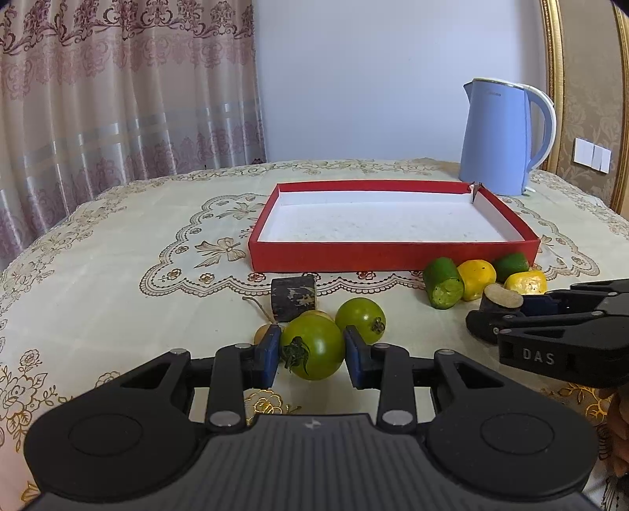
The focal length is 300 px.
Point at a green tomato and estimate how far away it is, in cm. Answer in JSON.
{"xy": [361, 313], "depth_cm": 19.1}
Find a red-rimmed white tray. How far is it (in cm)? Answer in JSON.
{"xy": [313, 226], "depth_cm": 36.7}
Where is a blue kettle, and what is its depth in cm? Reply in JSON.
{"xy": [496, 158], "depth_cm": 45.8}
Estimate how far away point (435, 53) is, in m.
0.873
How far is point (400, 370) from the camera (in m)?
0.083
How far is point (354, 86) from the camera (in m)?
1.085
